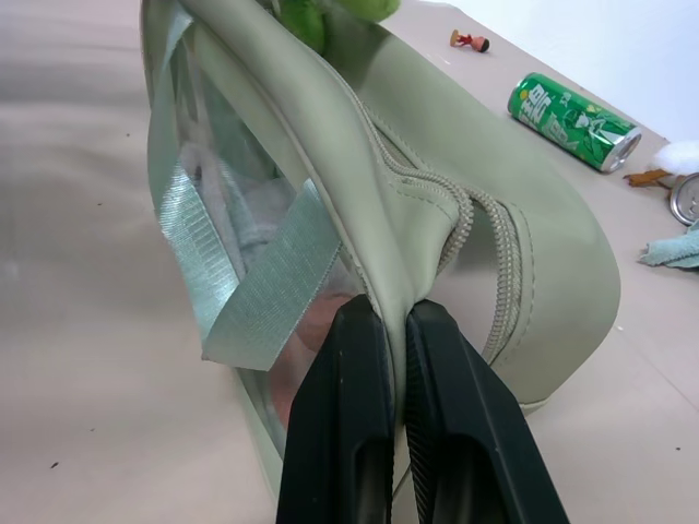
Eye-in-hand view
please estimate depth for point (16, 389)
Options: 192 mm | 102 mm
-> 192 mm
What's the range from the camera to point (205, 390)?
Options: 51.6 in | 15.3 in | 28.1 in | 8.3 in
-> 8.3 in
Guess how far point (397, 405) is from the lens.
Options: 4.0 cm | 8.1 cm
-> 8.1 cm
